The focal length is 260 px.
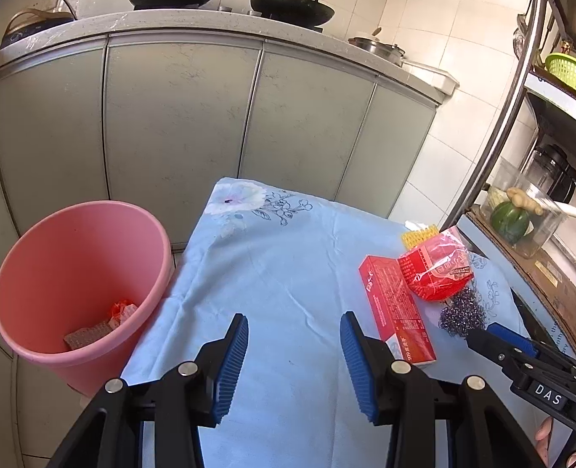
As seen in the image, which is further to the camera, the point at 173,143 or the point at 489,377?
the point at 173,143

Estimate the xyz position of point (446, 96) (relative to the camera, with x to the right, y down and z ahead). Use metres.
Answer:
(0.652, -0.594, 0.830)

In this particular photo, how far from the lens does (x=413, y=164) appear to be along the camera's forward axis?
3.456ft

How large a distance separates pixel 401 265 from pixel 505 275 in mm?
339

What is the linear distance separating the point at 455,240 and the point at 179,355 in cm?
32.1

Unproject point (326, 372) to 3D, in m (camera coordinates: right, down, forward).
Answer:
(0.031, 0.114, 0.191)

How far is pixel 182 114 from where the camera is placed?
582 mm

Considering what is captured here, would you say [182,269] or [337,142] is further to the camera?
[337,142]

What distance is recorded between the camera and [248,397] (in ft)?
0.528

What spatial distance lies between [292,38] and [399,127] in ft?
1.794

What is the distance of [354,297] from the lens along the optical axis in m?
0.267

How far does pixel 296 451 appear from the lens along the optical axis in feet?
0.437

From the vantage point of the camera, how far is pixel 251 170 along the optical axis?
2.562 ft

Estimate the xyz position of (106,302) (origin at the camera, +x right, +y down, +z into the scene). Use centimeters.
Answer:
(-29.2, 10.2, 33.1)

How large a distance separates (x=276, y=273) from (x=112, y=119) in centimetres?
59.0

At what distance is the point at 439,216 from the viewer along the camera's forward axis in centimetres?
97.4

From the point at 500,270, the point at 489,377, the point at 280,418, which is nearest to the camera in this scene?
the point at 280,418

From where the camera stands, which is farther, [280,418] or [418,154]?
[418,154]

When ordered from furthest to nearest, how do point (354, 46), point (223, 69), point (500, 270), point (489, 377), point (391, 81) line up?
point (391, 81) → point (354, 46) → point (223, 69) → point (500, 270) → point (489, 377)

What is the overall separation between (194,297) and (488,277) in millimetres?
455

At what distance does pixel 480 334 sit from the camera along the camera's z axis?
154 mm

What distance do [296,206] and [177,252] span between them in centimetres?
65.0

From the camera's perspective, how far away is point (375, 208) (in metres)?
1.148
